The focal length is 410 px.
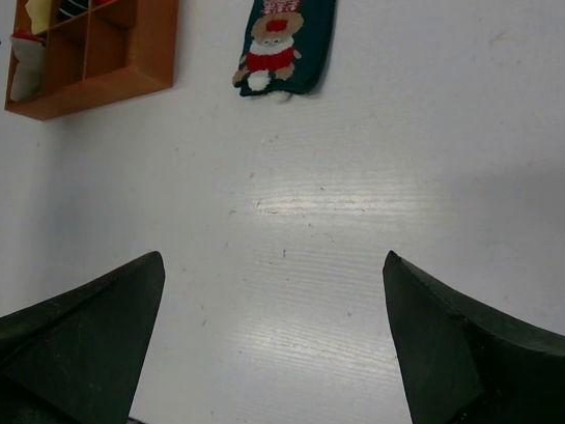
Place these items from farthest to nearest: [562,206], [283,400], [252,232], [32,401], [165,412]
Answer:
[165,412] > [252,232] > [283,400] > [562,206] > [32,401]

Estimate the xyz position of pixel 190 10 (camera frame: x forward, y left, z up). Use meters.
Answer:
(0.445, 0.101, 0.220)

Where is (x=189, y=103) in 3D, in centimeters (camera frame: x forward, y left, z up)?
(42.9, 9.8, 11.4)

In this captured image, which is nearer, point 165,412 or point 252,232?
point 252,232

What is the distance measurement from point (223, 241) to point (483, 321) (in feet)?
1.034

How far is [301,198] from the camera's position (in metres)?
0.345

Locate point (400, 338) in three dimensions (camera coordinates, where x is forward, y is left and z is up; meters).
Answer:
(0.123, -0.036, -0.038)

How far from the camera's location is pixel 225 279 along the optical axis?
1.237ft

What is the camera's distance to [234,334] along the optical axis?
1.195 feet

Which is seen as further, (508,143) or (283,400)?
(283,400)

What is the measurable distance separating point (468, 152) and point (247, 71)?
0.204m

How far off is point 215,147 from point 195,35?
0.436ft

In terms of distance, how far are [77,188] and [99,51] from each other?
0.170m

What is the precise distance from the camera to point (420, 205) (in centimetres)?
29.4

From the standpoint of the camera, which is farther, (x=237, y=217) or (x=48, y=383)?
(x=237, y=217)

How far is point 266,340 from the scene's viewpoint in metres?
0.347

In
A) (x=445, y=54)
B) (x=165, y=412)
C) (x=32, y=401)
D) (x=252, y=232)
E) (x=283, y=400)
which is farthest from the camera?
(x=165, y=412)

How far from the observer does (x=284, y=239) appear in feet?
1.146

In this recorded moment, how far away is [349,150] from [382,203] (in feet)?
0.169

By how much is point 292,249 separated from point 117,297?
9.43 inches

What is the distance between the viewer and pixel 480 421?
0.073 metres

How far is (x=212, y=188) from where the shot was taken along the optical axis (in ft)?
1.307

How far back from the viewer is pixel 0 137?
2.102ft
